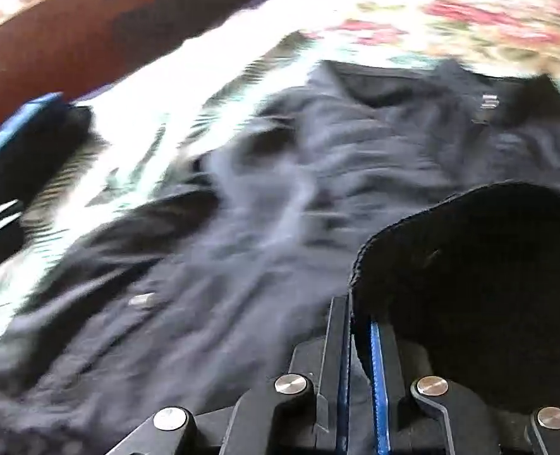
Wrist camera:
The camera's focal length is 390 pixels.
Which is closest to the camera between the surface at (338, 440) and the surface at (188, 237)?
The surface at (338, 440)
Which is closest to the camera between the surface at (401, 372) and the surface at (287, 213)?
The surface at (401, 372)
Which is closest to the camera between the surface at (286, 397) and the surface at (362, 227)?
The surface at (286, 397)
